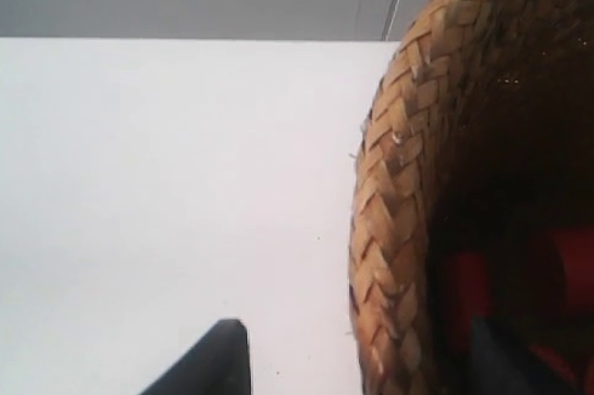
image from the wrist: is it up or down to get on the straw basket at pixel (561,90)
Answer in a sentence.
Nudge it up.
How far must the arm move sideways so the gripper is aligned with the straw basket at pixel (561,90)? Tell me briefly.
Maybe 8.1 centimetres right.
